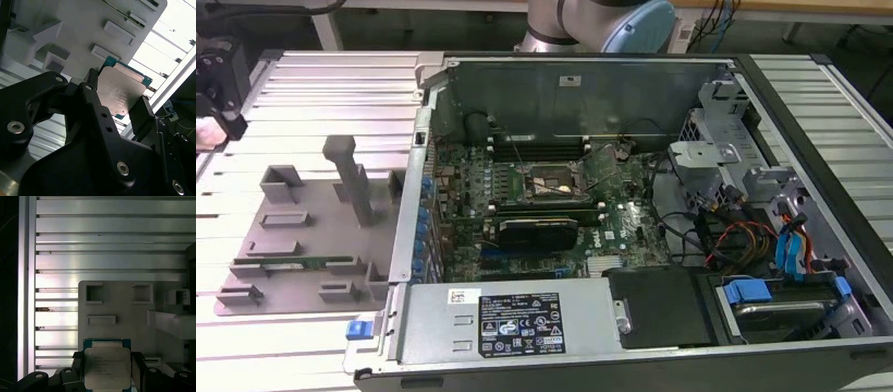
| the tray near x=79, y=24 to the cpu near x=121, y=87 dist | 0.197 m |
| the spot at pixel x=48, y=85 to the spot at pixel x=49, y=102 dist | 0.012 m |
| distance the spot at pixel x=163, y=137 to the spot at pixel x=84, y=19 | 0.253 m |
| the tray near x=79, y=24 or the cpu near x=121, y=87 farther away | the tray |
| the spot at pixel x=147, y=81 distance to camera | 0.138 m |
| distance camera to the spot at pixel x=48, y=85 | 0.093 m |
